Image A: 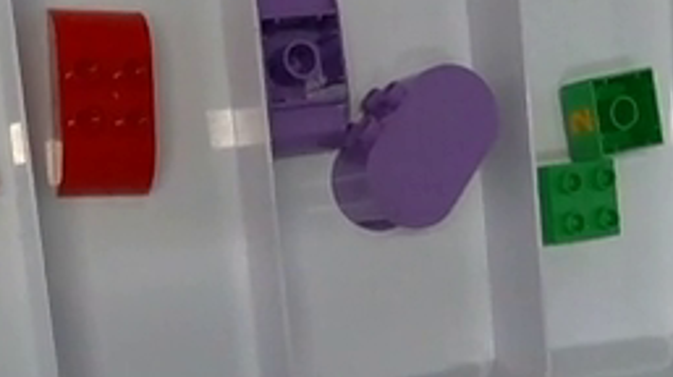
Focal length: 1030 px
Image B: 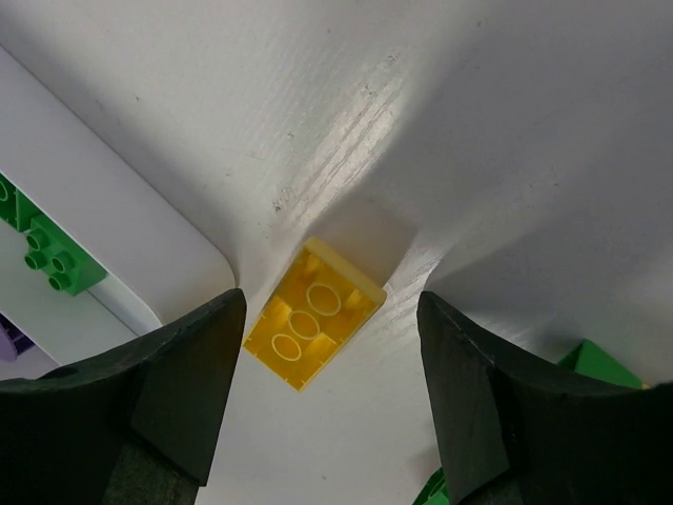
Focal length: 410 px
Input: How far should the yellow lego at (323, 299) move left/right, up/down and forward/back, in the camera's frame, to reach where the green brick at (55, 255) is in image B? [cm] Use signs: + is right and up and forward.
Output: [-13.2, 1.5, 5.0]
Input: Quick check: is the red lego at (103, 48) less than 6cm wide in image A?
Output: Yes.
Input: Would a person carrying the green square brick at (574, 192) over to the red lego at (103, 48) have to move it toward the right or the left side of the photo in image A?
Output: left
